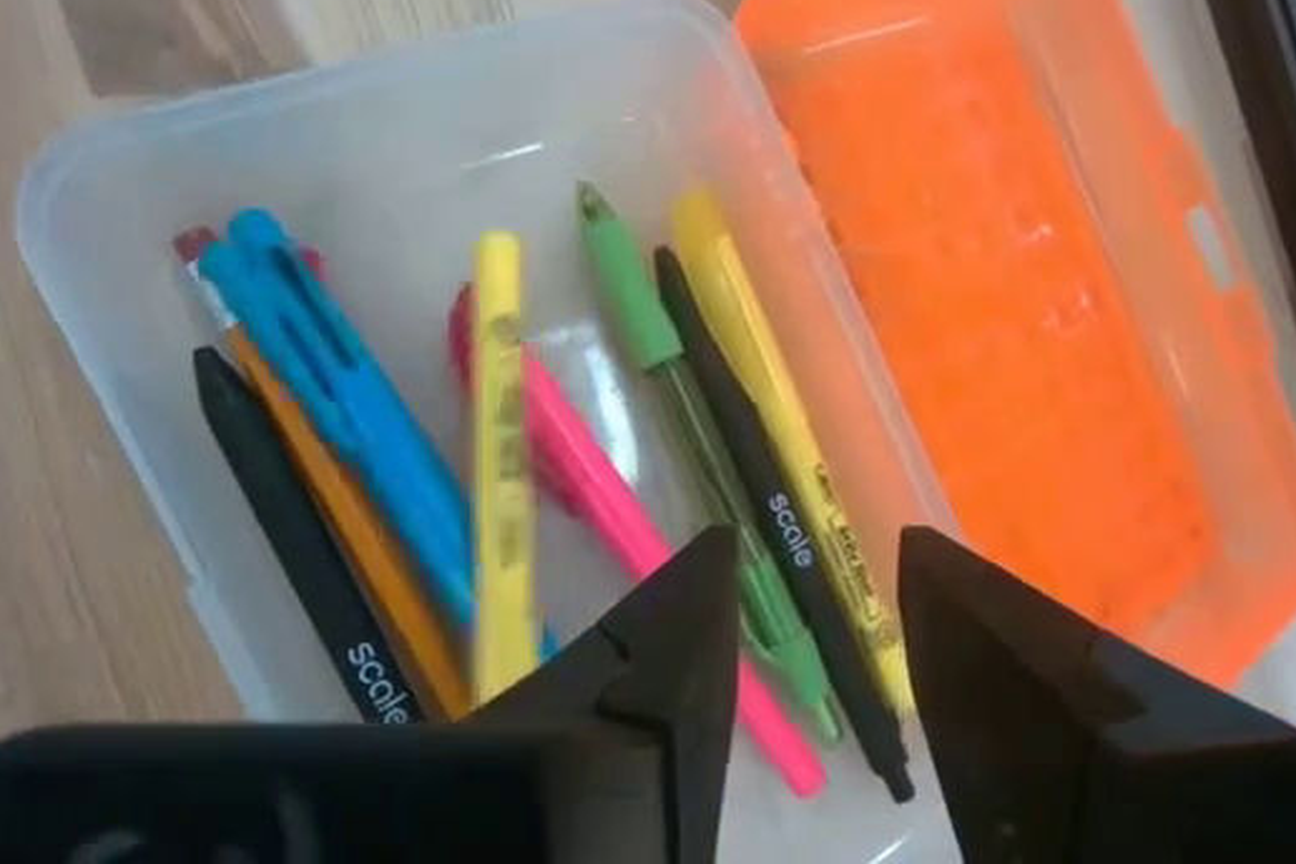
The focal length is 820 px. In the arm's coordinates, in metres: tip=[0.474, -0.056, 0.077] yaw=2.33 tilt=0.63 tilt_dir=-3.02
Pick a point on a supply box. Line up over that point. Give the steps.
Supply box: at (111, 212)
Where the gripper would land: (652, 546)
Gap right in the image: about -0.098 m
Gap up in the image: about 0.054 m
Image right, in the arm's axes = (cos(yaw), sin(yaw)) = (cos(2.33), sin(2.33)) = (-0.688, 0.725)
Image up, in the arm's axes = (-sin(yaw), cos(yaw)) = (-0.725, -0.688)
Move = gap right * image right + gap up * image up = -0.098 * (-0.688, 0.725) + 0.054 * (-0.725, -0.688) = (0.028, -0.108) m
Goal = tip + move = (0.474, -0.056) + (0.028, -0.108) = (0.502, -0.164) m
Length of the move = sqrt(0.028^2 + (-0.108)^2) = 0.112 m
Lined up already (within 0.02 m)? 0.112 >= 0.02, so no
